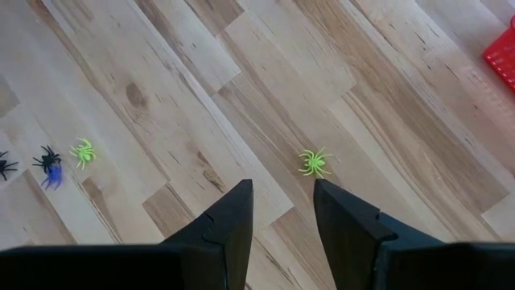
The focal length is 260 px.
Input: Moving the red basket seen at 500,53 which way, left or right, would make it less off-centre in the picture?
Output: left
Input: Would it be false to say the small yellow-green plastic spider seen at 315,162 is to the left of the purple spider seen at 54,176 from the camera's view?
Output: yes
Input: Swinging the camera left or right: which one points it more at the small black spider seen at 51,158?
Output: left
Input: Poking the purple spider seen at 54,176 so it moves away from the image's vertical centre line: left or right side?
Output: right
